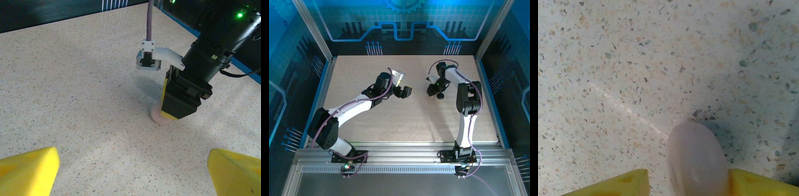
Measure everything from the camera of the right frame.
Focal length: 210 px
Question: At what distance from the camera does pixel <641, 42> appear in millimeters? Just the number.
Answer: 117

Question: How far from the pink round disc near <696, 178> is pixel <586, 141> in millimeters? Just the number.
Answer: 106

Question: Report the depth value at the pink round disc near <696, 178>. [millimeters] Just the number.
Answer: 76

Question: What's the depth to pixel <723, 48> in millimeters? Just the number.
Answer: 101

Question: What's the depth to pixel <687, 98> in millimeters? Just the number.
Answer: 115

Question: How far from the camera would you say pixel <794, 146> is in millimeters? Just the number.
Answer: 100

